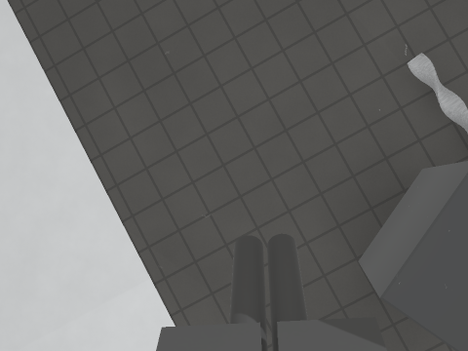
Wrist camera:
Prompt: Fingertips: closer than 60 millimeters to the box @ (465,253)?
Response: no

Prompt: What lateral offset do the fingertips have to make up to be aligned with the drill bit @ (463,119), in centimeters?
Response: 10.5 centimeters to the right

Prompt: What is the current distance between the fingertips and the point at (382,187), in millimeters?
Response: about 146 millimeters

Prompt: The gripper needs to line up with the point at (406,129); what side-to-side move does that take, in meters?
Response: 0.079 meters to the right

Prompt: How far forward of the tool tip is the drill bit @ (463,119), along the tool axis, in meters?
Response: about 0.126 meters

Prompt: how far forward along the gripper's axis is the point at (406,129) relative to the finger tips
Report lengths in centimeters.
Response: about 13.6 centimeters

